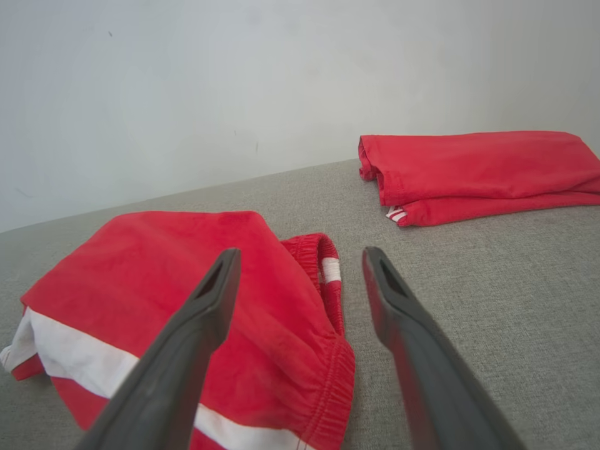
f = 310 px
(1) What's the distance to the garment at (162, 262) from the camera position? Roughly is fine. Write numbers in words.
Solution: one hundred ninety-nine millimetres
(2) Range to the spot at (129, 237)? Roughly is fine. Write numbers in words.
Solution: two hundred twenty-five millimetres
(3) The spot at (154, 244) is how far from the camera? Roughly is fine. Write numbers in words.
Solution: two hundred eleven millimetres
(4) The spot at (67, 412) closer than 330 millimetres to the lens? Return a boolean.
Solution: true
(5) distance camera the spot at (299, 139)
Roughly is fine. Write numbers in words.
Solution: five hundred seventy-seven millimetres
